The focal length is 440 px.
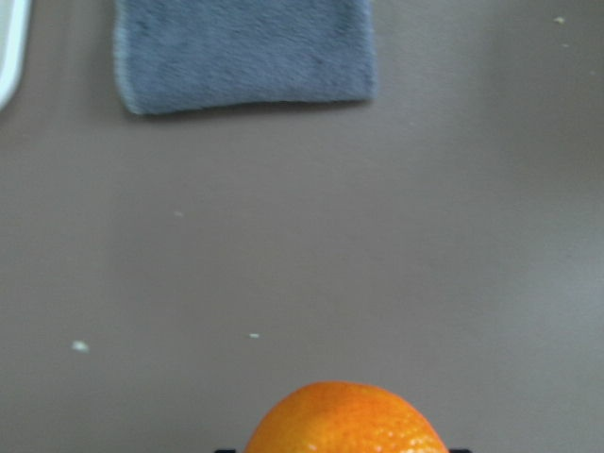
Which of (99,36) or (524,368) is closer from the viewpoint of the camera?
(524,368)

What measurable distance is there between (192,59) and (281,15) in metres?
0.049

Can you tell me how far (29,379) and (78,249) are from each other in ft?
0.217

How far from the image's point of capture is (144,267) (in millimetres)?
214

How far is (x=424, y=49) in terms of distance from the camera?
0.222 metres

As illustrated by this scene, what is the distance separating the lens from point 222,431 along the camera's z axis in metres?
0.205

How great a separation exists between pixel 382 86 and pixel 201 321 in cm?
14.7

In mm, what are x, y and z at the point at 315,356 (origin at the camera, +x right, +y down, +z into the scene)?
(6, 63, 208)

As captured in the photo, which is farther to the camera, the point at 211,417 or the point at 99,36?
the point at 99,36

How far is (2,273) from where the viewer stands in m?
0.215

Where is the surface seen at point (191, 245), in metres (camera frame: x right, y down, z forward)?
(-0.055, 0.010, 0.215)

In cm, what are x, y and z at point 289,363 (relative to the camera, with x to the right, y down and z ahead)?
(-0.7, 6.6, 20.8)

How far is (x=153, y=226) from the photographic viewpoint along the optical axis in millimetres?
216

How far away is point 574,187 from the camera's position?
0.214 metres

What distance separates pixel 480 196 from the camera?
21.4cm

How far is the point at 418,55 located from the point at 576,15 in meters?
0.084

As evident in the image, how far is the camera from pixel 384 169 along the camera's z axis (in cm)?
21.7

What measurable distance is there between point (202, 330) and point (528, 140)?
7.32 inches

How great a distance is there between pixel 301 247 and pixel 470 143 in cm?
9.9

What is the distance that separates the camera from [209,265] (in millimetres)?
214
